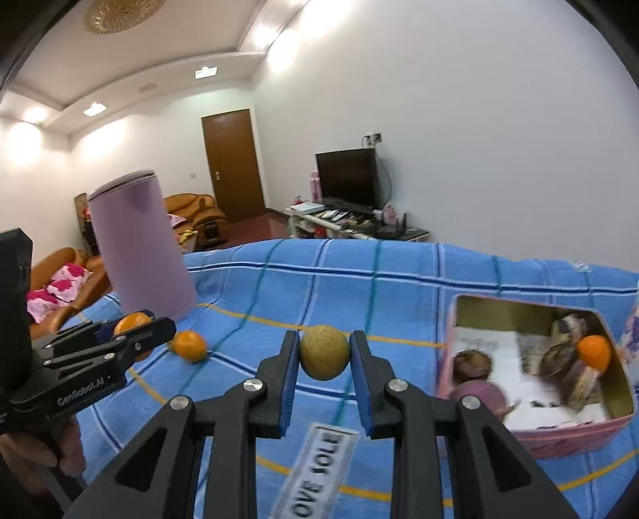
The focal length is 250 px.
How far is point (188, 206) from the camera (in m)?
3.294
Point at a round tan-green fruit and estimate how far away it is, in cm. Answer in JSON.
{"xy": [324, 351], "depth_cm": 11.1}
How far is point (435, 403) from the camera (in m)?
0.069
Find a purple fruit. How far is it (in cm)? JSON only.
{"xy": [491, 395], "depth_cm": 11.6}
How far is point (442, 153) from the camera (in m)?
1.174
